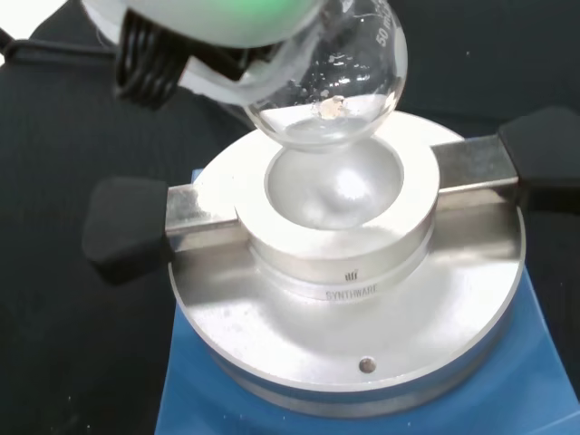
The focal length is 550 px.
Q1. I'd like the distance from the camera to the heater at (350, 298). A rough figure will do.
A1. 202 mm

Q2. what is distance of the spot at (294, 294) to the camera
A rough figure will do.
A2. 208 mm

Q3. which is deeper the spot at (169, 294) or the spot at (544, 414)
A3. The spot at (169, 294)

